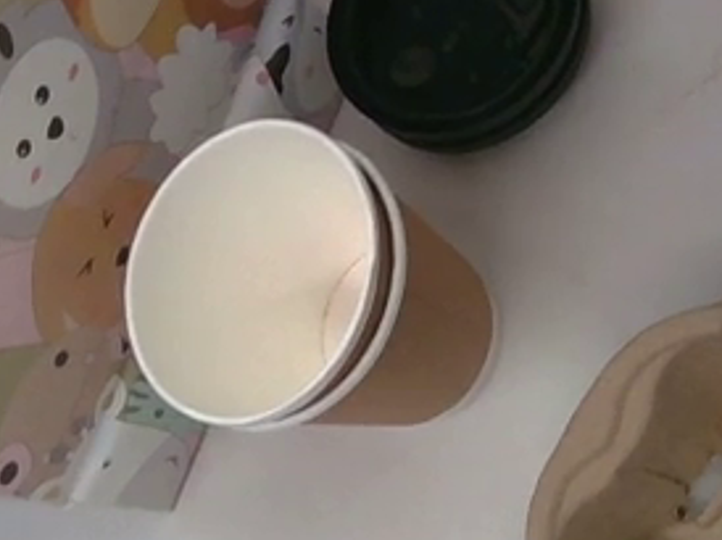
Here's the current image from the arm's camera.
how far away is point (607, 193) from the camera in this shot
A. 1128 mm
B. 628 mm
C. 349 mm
C

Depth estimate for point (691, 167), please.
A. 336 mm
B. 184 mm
A

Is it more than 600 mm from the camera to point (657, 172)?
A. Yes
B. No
B

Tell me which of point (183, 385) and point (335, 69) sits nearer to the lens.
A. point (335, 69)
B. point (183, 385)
B

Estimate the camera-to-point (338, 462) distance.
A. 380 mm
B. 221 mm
A

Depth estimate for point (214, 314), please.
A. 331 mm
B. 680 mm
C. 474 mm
A

